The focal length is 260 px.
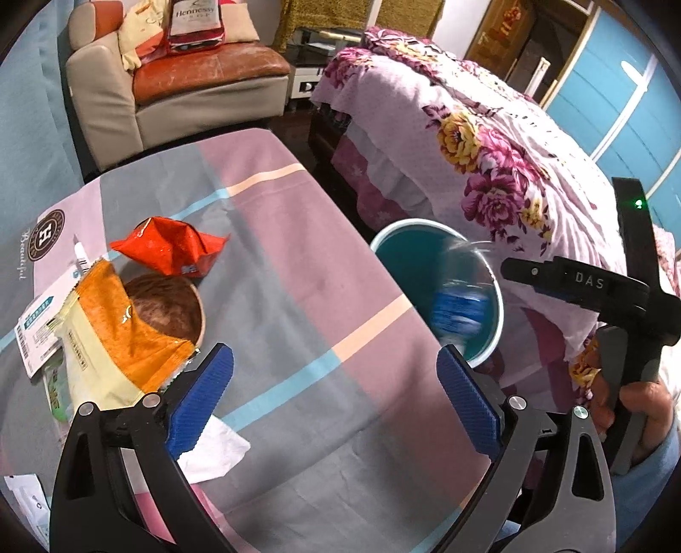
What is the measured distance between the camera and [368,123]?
55.4 cm

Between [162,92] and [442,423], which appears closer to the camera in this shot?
[442,423]

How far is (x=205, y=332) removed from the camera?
0.637 feet

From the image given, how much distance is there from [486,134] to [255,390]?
1.758ft

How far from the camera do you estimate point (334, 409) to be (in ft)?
0.612

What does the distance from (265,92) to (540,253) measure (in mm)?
1090

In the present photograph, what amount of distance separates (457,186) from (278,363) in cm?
44.3

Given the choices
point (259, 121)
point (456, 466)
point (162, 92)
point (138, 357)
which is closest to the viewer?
point (138, 357)

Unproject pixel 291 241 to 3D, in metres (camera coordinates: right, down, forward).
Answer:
(-0.041, -0.035, 0.253)

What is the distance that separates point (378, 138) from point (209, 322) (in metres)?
0.544

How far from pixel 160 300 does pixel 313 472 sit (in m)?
0.191

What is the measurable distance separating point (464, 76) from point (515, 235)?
0.583 metres

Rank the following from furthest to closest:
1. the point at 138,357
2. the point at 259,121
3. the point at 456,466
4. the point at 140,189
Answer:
the point at 259,121
the point at 140,189
the point at 456,466
the point at 138,357

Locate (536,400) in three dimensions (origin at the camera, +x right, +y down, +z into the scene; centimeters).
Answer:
(43.9, 26.6, 38.7)

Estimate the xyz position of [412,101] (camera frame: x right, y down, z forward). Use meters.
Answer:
(0.166, -0.369, 0.440)

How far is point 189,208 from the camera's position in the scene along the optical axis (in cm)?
24.6

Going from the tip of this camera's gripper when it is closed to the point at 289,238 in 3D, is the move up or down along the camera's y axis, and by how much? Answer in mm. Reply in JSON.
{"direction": "up", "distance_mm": 73}

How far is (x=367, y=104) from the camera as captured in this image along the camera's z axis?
20.78 inches

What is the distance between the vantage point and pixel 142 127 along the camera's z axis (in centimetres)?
66.8

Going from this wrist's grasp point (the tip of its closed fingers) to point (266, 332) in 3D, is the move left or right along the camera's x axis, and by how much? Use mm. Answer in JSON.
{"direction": "left", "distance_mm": 54}

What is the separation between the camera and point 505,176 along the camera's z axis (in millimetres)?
359

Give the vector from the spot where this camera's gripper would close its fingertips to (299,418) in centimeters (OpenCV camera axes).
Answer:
(-2.5, 7.3, 4.8)

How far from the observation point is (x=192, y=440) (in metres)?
0.065

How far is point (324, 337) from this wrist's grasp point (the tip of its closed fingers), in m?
0.085

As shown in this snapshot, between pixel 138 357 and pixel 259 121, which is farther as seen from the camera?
pixel 259 121

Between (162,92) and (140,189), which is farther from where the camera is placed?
(162,92)

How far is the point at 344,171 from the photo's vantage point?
733 mm
